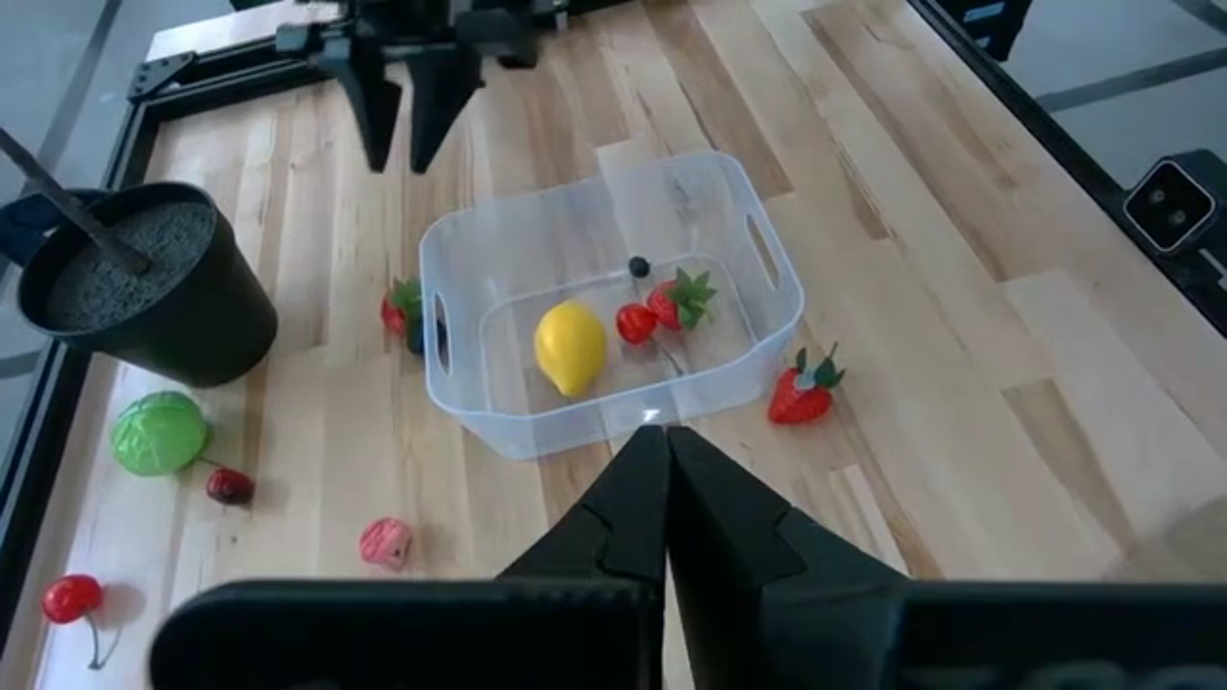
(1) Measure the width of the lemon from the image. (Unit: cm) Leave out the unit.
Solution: 4.9
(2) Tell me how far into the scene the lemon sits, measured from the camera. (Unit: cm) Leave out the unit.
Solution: 35.8
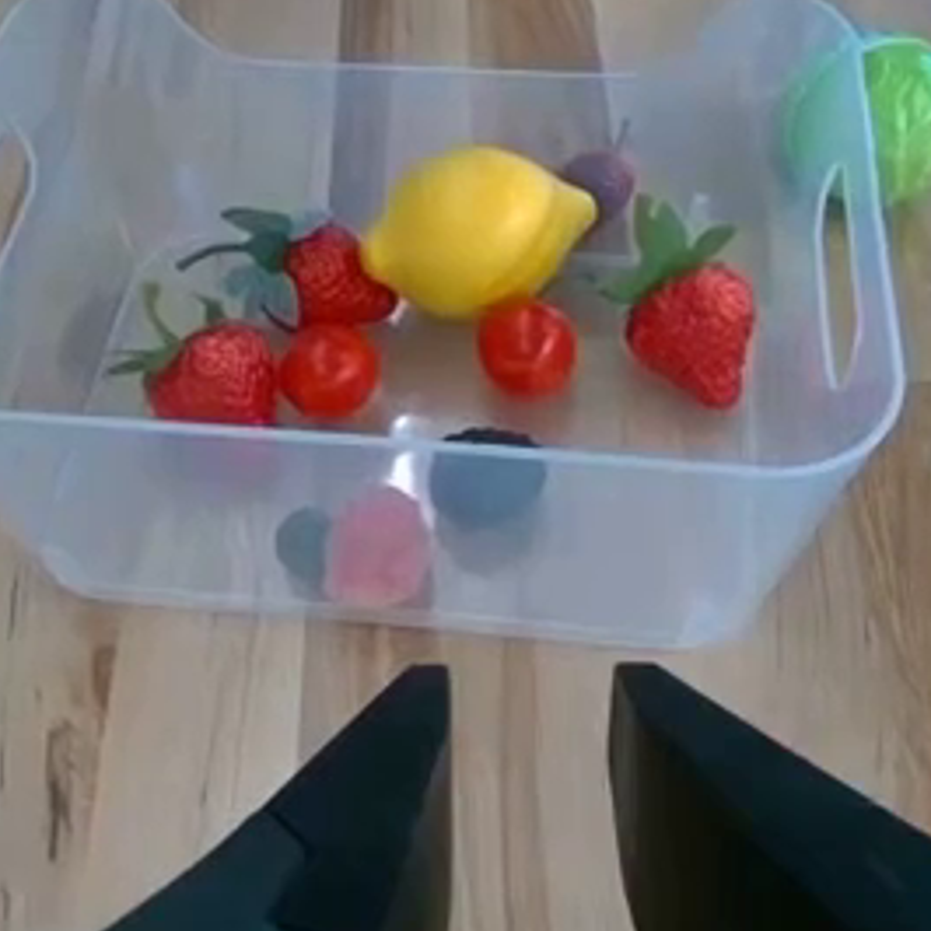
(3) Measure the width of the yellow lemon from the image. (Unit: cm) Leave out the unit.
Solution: 4.6
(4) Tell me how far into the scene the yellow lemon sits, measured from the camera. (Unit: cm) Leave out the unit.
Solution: 27.6
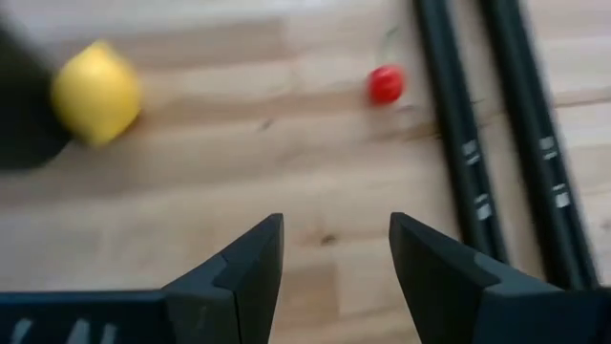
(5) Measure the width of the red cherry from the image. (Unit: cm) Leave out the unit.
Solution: 2.6
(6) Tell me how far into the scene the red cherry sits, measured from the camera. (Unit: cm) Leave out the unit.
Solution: 21.3
